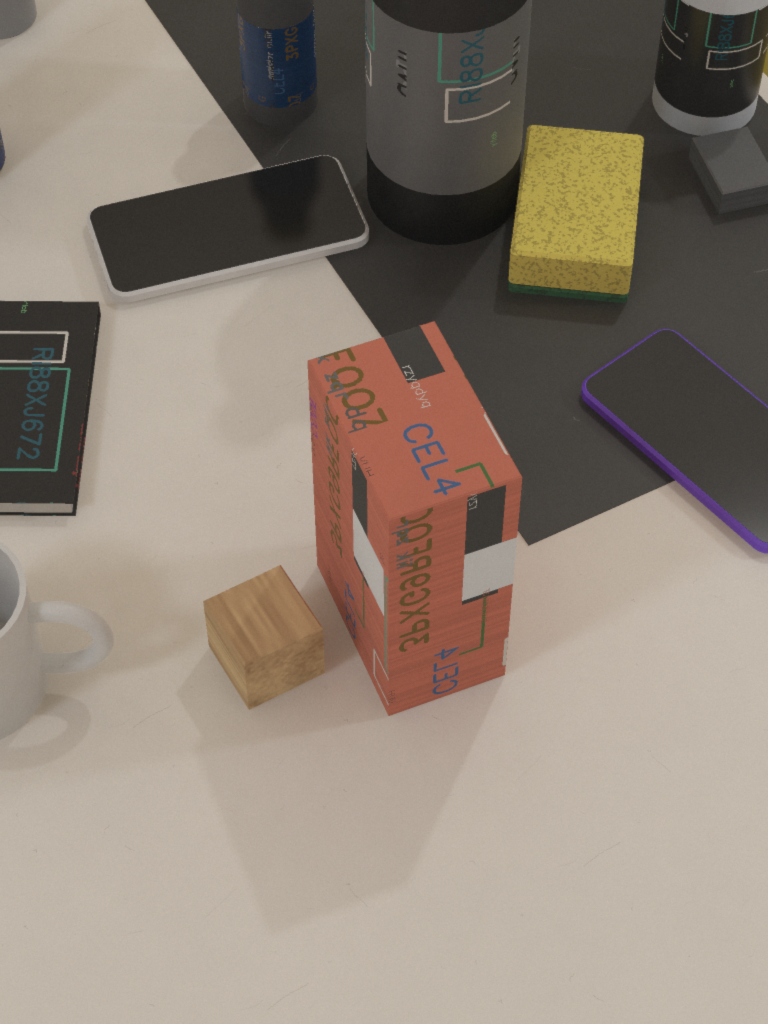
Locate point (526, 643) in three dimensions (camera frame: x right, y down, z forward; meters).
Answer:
(0.070, 0.065, 1.016)

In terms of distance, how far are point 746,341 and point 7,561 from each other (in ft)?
1.40

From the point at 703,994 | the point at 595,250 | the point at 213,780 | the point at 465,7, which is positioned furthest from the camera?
the point at 595,250

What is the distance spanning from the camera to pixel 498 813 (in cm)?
96.0

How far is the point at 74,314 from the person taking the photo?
1128 millimetres

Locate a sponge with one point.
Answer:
[576,214]

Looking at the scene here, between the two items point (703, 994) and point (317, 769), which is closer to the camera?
point (703, 994)

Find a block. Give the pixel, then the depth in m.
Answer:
(731, 169), 1.184 m

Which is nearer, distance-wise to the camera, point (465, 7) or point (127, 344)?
point (465, 7)

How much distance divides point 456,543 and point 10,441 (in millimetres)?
294

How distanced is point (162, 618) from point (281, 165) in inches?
12.33

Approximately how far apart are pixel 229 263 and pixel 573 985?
458mm

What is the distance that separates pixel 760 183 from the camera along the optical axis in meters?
1.18

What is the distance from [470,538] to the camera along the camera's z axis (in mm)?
897

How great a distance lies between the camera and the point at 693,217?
1.19 meters

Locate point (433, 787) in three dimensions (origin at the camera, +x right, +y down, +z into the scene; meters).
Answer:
(0.023, 0.129, 0.969)

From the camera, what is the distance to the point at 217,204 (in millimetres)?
1181

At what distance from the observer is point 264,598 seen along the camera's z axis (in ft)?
3.22

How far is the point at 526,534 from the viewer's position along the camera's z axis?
105.4cm
